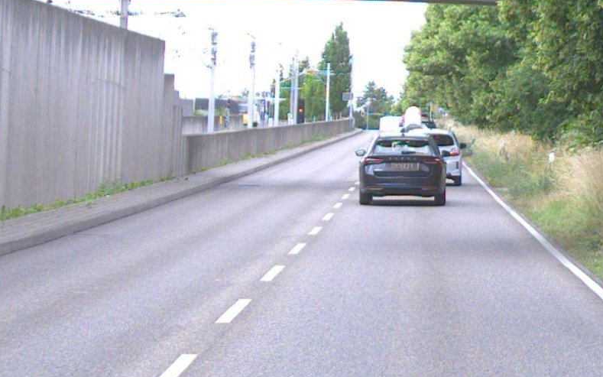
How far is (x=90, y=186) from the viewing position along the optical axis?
45865 mm

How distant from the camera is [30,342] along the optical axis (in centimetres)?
1932

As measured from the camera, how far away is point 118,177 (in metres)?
49.3

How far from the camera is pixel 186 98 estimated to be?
203 ft

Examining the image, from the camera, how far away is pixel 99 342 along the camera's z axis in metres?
19.7

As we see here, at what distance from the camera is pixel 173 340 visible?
19.6 meters

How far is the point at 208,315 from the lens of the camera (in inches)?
875

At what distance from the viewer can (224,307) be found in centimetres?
2326

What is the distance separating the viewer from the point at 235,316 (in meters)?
22.3
